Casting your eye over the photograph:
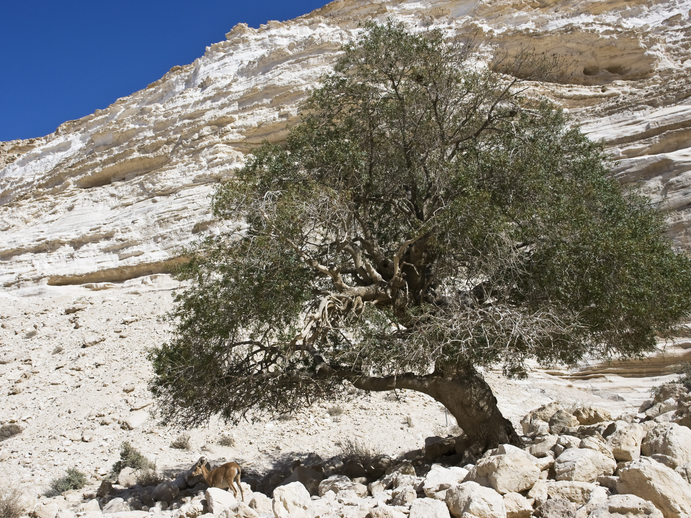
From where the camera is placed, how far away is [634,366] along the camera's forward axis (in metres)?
13.5

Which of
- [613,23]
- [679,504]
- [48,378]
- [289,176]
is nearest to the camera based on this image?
[679,504]

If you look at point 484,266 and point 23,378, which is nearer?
point 484,266

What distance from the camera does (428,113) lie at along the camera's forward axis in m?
9.04

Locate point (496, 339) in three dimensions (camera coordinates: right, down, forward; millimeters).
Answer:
(1907, 1014, 6633)

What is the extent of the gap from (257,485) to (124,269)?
1620 cm

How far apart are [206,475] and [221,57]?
2878 cm

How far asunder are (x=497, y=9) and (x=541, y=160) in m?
23.0

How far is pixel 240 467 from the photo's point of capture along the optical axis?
26.2ft

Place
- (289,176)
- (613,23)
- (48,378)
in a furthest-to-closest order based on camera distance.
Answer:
(613,23) > (48,378) > (289,176)

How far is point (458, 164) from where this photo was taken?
8.02 m

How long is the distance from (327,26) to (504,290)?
2648 cm

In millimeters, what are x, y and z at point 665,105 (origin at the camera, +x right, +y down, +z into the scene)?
(11060, -5332, 18156)

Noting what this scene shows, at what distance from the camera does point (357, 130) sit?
9.34 m

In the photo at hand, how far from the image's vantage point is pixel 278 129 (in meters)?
24.6

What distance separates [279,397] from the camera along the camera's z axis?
7719mm

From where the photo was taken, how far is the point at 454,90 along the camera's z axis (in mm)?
9141

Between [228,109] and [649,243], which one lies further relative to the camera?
[228,109]

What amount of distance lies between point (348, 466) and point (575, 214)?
5.01 m

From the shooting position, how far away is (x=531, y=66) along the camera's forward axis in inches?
388

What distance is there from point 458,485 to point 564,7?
2862 cm

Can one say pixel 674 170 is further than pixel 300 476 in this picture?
Yes

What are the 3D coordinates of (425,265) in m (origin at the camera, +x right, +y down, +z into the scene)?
(1.28, 0.10, 8.32)
